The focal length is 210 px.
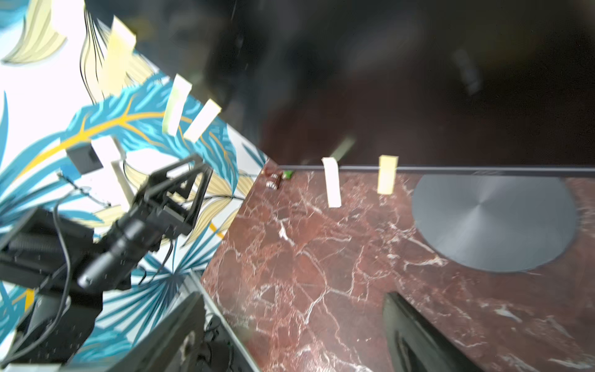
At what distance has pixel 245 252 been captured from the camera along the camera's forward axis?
24.27 inches

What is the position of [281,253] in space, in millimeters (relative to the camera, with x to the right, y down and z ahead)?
(-29, 170, 543)

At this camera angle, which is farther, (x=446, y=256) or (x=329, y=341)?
(x=329, y=341)

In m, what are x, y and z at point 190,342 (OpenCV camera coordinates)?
(-0.041, 0.059, 0.083)

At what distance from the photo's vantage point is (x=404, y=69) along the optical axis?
0.498ft

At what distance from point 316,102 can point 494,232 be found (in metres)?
0.339

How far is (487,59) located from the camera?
0.421ft

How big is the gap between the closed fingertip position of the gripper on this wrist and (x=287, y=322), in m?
0.425

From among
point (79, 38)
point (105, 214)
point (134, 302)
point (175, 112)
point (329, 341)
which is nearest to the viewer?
point (175, 112)

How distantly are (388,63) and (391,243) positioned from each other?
0.342m

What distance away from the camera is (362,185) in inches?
19.70

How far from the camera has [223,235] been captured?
78.1 centimetres

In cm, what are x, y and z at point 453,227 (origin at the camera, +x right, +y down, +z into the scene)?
(27.2, 7.0, 35.3)

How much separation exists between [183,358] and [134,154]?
24.03 inches

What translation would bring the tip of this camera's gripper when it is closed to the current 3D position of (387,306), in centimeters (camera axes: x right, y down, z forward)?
(4.2, 0.1, -0.2)

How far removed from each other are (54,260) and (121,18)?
251 mm

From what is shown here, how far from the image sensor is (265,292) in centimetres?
51.7

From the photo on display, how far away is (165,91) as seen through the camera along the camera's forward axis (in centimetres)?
56.5

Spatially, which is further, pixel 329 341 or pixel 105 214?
pixel 105 214

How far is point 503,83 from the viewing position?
13.8 cm

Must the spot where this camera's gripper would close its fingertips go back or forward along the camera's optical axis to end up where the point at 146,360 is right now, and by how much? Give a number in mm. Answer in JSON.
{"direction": "back", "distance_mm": 35}

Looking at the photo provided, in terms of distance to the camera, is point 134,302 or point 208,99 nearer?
point 208,99

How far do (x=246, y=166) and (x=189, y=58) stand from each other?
1.889 feet

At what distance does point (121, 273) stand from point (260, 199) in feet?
1.419

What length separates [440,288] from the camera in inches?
13.23

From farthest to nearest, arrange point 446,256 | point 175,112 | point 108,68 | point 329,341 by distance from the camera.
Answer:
point 329,341 > point 446,256 > point 175,112 > point 108,68

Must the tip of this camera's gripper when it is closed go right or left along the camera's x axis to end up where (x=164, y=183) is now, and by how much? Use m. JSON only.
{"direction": "left", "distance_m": 0.152}
